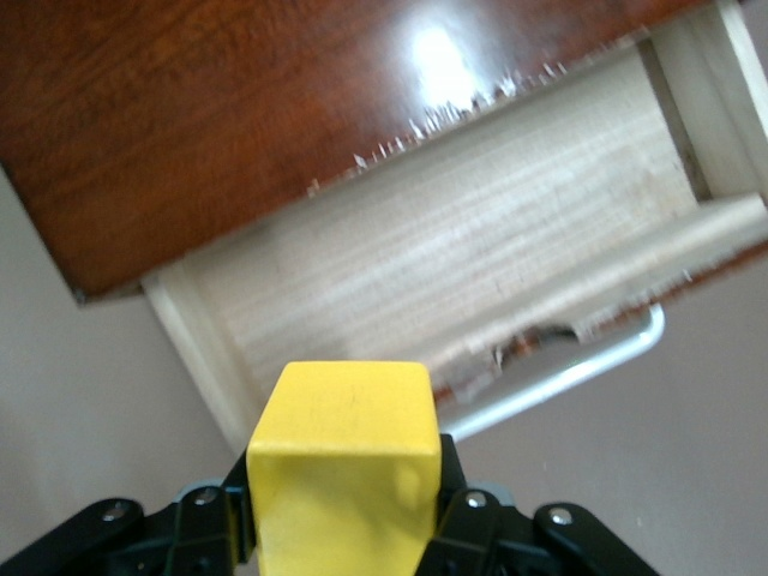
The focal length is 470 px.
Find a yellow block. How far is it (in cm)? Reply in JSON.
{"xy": [345, 444], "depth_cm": 11.7}
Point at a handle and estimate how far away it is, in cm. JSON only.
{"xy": [505, 399], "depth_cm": 25.4}
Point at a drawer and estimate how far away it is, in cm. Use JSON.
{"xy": [571, 204], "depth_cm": 28.5}
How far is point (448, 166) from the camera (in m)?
0.282
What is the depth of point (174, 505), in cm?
11.5
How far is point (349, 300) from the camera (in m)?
0.290
